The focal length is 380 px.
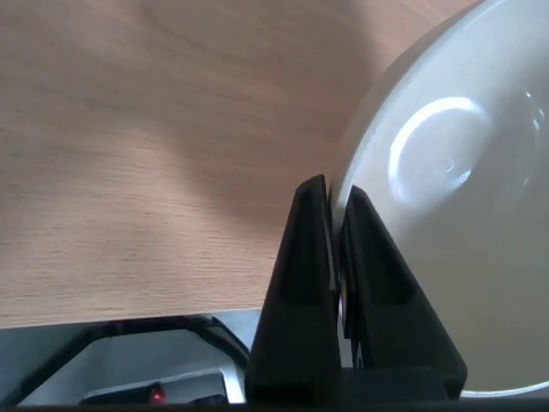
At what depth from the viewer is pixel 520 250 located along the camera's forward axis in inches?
6.77

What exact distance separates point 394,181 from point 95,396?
811 millimetres

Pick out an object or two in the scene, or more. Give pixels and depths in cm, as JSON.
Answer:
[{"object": "large cream bowl", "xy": [511, 218], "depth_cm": 17.2}]

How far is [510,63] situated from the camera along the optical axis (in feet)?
0.458

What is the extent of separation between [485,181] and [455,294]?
2.18 inches

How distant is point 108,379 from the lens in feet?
2.500

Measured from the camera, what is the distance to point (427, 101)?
0.145m

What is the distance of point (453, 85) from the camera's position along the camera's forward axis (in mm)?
143

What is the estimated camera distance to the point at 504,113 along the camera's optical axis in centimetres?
15.7

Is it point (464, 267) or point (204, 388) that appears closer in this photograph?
point (464, 267)

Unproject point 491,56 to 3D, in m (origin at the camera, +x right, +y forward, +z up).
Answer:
(0.082, 0.135, 0.056)

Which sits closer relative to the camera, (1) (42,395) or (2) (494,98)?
(2) (494,98)

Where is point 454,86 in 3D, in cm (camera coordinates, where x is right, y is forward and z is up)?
(7.1, 14.3, 4.7)

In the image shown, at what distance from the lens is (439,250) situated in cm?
17.1

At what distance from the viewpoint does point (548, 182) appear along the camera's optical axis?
166 millimetres

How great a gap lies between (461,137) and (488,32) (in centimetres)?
4.7

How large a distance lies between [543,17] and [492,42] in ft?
0.058

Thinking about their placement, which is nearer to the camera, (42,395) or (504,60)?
(504,60)
